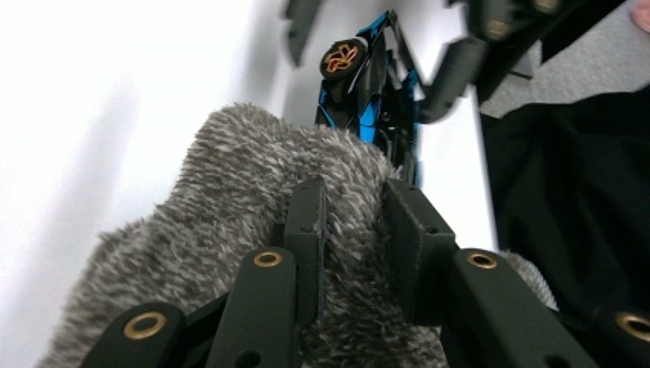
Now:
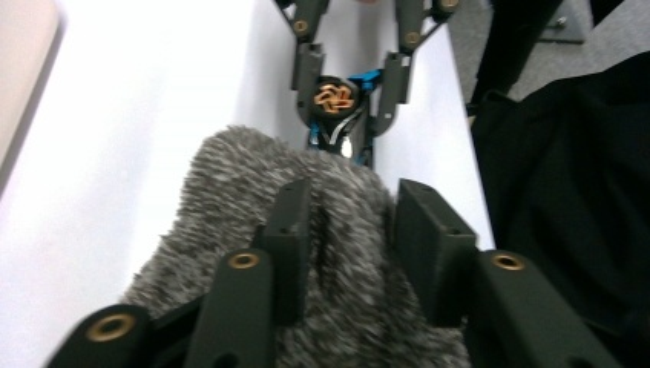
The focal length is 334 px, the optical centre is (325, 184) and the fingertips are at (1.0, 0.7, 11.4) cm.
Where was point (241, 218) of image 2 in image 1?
[243, 189]
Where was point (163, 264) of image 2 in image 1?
[157, 231]
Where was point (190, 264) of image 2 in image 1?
[186, 234]
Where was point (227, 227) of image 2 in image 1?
[228, 199]
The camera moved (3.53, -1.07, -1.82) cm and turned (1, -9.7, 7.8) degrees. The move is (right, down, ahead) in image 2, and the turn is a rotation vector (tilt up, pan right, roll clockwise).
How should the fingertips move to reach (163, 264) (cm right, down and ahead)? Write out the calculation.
Same point in image 1: (157, 231)
Lens distortion: small
With the camera's turn undone = (157, 231) rotated by (-1, 9.7, -7.8) degrees = (230, 251)
Parallax in x = 230 - 163 = 67 px
Pixels from centre = 230 - 325 = -95 px
Depth = (focal length * move right - pixels from centre * move ahead) / parallax = (334 * 3.53 - (-95) * (-1.82)) / 67 = (1179.02 - 172.9) / 67 = 1006.12 / 67 = 15.0 cm
Right of the camera = (x - centre x) * depth / focal length = (163 - 325) * 15.0 / 334 = -7.3 cm
Down from the camera = (y - centre y) * depth / focal length = (264 - 184) * 15.0 / 334 = 3.6 cm
Offset = (right, down, depth) - fingertips = (-7.3, 3.6, 15.0) - (1.0, 0.7, 11.4) = (-8.3, 2.9, 3.6) cm
Between the fingers? no
